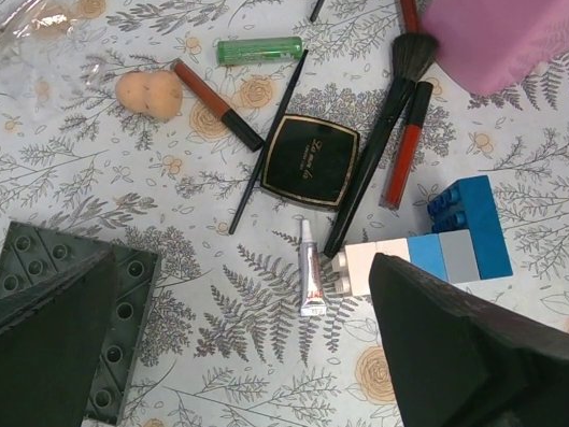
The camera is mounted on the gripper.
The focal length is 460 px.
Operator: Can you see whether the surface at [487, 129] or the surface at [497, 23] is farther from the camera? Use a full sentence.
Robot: Of the surface at [487, 129] and the surface at [497, 23], the one with the larger depth is the surface at [487, 129].
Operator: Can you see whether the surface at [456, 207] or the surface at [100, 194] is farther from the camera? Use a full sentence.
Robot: Of the surface at [456, 207] and the surface at [100, 194], the one with the larger depth is the surface at [100, 194].
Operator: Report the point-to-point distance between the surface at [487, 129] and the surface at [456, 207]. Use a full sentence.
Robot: The distance of the surface at [487, 129] from the surface at [456, 207] is about 0.100 m.
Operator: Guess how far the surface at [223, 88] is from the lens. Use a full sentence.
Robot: The distance between the lens and the surface at [223, 88] is 0.383 m.
